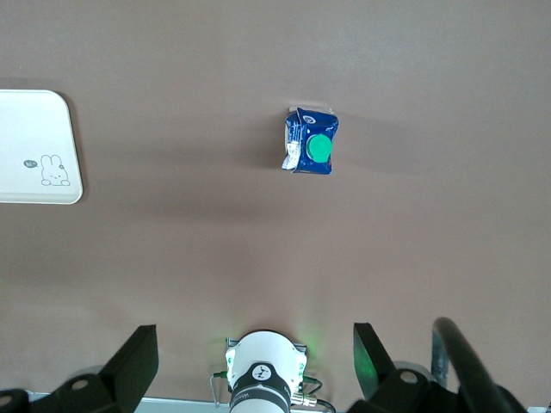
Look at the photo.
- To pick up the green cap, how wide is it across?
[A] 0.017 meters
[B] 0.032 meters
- B
